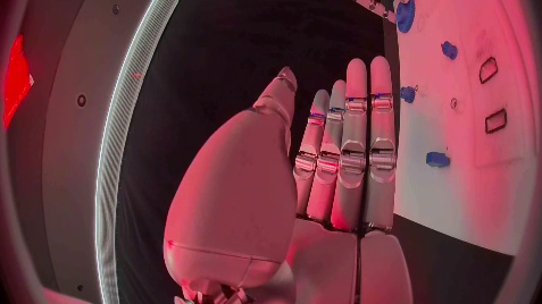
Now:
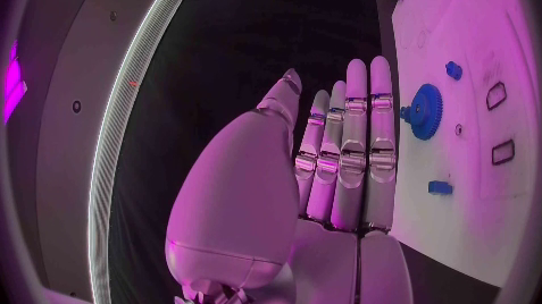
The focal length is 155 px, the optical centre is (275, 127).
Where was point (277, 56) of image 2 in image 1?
[281, 42]
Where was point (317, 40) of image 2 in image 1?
[320, 27]
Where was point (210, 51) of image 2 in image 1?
[214, 40]
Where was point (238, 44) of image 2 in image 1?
[241, 32]
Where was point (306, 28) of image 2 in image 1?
[309, 16]
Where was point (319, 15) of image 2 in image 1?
[322, 2]
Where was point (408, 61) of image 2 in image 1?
[408, 45]
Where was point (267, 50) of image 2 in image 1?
[271, 37]
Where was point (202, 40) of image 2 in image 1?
[206, 29]
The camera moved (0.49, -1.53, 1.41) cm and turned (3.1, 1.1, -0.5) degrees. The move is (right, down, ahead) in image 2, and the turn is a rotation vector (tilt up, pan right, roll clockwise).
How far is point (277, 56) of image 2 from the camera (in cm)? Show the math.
Match in image 1: (281, 42)
Lens distortion: too large to triangulate
Depth ≈ 68.8 cm
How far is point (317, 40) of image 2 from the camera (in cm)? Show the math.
Match in image 1: (320, 27)
Lens distortion: too large to triangulate
Depth ≈ 66.0 cm
